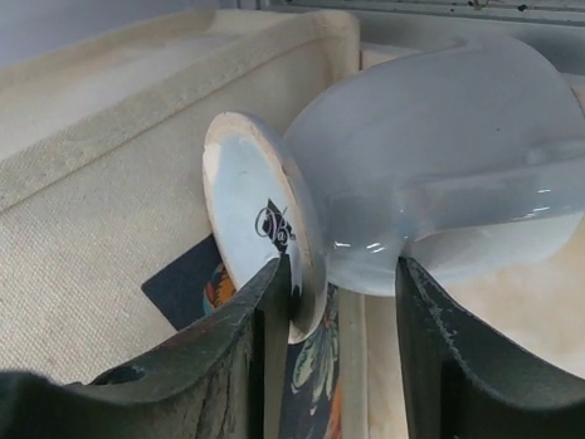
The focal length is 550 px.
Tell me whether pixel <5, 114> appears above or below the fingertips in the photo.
In the photo, pixel <5, 114> is above the fingertips.

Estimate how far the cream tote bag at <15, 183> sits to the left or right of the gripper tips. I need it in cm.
Around 9.8 centimeters left.

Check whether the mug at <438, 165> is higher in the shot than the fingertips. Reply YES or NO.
YES.

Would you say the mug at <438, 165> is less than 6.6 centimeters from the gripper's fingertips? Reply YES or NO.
YES.

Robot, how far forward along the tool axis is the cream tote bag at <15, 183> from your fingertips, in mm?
Something like 24 millimeters.

